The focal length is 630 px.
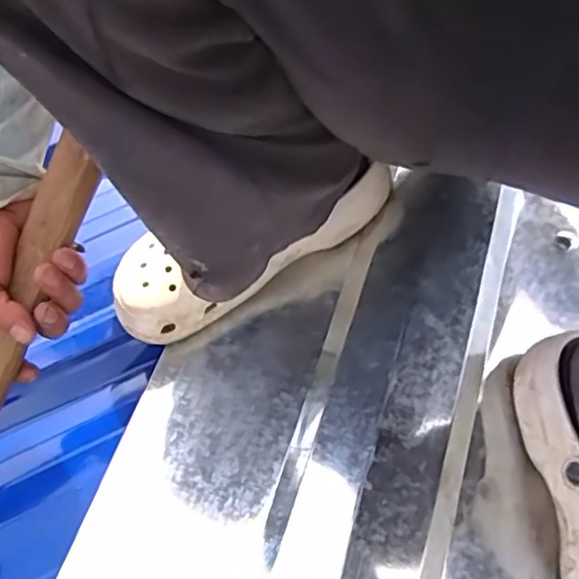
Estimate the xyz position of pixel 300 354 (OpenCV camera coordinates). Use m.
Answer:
(0.008, 0.055, 0.525)

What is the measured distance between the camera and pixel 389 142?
436 mm

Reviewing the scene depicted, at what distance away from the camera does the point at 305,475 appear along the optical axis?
45.5 centimetres

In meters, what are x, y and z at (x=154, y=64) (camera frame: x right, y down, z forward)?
(-0.063, -0.103, 0.293)

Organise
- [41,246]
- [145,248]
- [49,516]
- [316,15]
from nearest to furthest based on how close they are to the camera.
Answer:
[316,15], [41,246], [49,516], [145,248]

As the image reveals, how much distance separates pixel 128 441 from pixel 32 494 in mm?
98

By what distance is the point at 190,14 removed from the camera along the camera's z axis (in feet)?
0.919

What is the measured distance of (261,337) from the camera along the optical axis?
542 millimetres

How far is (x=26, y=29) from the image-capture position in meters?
0.267

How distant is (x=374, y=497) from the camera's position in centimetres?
43.3

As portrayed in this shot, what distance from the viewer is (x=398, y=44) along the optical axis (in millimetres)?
326

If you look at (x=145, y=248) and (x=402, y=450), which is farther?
(x=145, y=248)

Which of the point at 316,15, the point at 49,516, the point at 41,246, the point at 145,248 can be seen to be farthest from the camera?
the point at 145,248

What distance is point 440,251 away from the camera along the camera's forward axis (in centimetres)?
55.1

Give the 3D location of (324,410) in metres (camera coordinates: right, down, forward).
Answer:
(0.025, 0.092, 0.480)

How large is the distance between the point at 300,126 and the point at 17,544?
0.388 metres

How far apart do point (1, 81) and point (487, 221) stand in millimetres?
406

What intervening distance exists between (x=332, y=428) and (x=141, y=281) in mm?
198

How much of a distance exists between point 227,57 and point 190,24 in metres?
0.032

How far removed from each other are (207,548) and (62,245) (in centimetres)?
23.9

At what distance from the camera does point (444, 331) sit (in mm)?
516

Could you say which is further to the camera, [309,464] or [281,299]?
[281,299]

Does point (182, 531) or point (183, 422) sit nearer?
point (182, 531)
